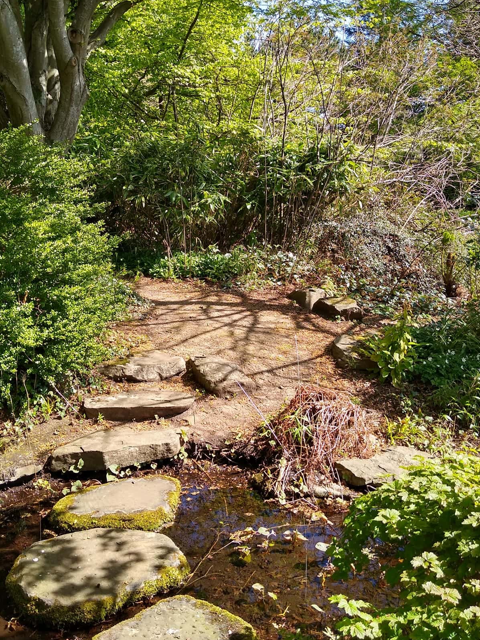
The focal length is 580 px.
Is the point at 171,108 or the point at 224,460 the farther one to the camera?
the point at 171,108

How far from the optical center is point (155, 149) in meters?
9.02

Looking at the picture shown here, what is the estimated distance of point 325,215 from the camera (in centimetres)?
912

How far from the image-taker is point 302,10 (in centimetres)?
913

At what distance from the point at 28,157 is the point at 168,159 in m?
4.19

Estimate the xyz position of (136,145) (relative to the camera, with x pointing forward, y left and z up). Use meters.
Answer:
(9.07, 1.63, 2.77)

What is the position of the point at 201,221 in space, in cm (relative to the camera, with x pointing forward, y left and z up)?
(883, 59, 152)

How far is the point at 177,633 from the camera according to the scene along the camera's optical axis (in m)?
2.69

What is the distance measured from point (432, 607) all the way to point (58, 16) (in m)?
6.72

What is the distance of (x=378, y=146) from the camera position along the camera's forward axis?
32.7 feet

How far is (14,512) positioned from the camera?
386cm

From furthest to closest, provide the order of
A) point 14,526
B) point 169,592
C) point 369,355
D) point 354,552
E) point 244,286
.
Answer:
1. point 244,286
2. point 369,355
3. point 14,526
4. point 169,592
5. point 354,552

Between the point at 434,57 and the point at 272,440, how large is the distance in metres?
9.15

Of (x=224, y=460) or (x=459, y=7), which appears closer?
(x=224, y=460)

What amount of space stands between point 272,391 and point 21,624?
3.00 m

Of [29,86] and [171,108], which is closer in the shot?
[29,86]

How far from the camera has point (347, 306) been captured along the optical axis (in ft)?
24.3

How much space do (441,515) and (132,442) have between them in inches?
111

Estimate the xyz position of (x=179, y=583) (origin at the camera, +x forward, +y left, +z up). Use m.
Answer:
(3.19, 0.33, -1.43)

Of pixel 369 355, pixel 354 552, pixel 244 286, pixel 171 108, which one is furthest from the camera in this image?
pixel 171 108

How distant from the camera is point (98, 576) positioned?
309 cm

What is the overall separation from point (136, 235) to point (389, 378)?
4847 millimetres

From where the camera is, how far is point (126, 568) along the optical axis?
3.17m
